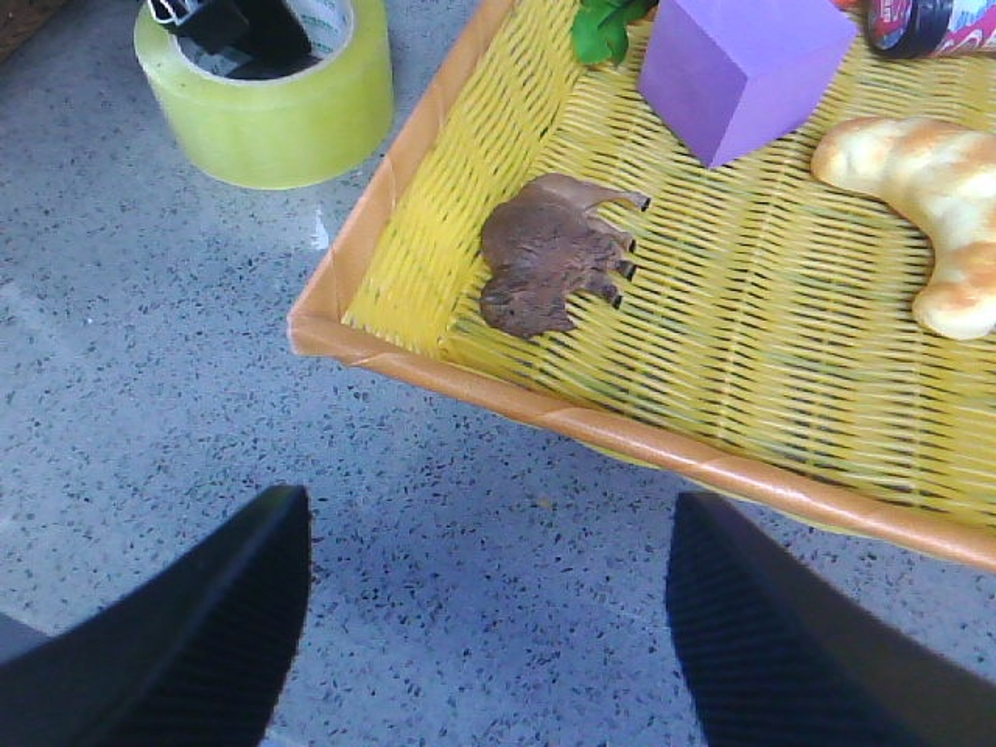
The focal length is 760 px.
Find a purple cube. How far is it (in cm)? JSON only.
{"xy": [738, 70], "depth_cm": 31.4}
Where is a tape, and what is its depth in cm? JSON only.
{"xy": [291, 131], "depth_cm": 33.1}
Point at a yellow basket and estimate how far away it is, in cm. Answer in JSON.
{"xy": [763, 366], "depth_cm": 30.1}
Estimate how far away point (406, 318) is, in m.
0.273
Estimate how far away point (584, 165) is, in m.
0.356
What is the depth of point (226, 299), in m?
0.323
